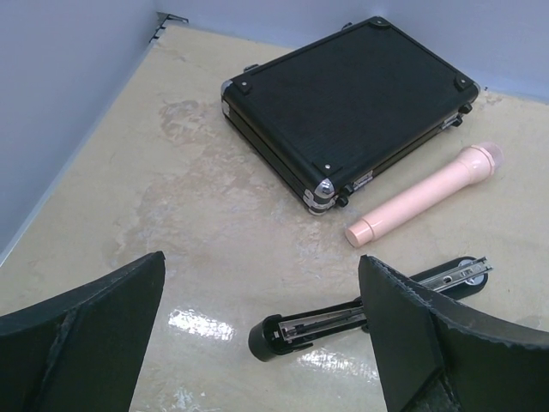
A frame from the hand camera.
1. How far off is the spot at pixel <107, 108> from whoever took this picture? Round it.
47 centimeters
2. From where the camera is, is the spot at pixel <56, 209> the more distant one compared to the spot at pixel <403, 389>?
yes
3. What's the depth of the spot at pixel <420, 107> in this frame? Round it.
42 centimeters
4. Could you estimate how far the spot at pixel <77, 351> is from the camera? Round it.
8 centimeters
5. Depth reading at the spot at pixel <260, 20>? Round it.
57 centimeters
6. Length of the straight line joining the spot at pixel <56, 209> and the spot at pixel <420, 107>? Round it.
46 centimeters
